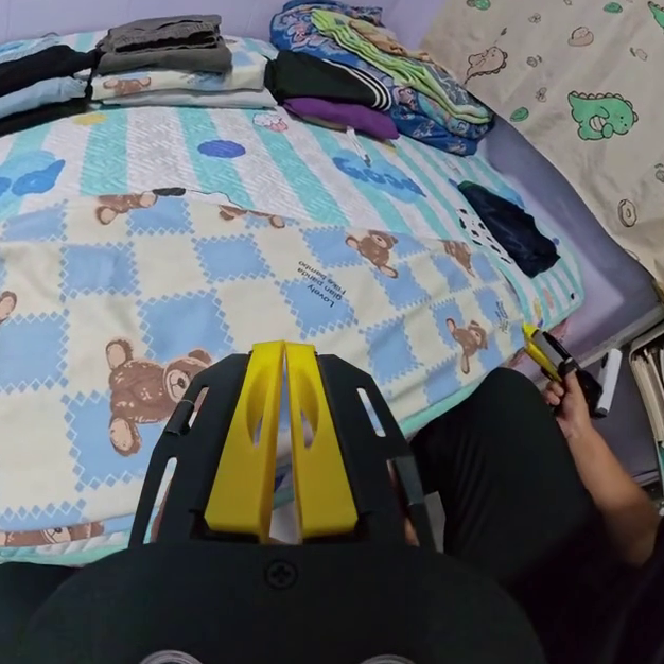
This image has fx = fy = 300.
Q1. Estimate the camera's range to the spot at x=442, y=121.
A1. 923 millimeters

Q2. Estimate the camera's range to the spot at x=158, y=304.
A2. 233 millimeters

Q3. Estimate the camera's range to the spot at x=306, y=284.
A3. 326 millimeters

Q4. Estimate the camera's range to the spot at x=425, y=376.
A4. 369 millimeters

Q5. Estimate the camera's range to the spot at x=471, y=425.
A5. 400 millimeters

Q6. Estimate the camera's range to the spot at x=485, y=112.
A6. 994 millimeters

